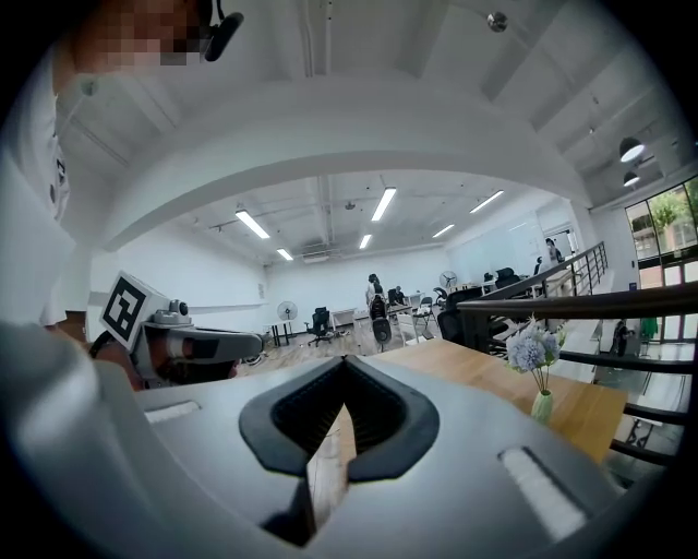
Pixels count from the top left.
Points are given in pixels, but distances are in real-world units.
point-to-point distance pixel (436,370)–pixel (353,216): 4.76 metres
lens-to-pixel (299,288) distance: 5.85 metres
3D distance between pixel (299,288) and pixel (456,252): 6.29 metres
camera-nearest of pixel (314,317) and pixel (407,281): Pixel (314,317)
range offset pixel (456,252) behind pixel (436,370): 5.17 metres
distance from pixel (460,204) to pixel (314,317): 6.02 metres
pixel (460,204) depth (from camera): 4.78 metres
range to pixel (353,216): 4.87 metres
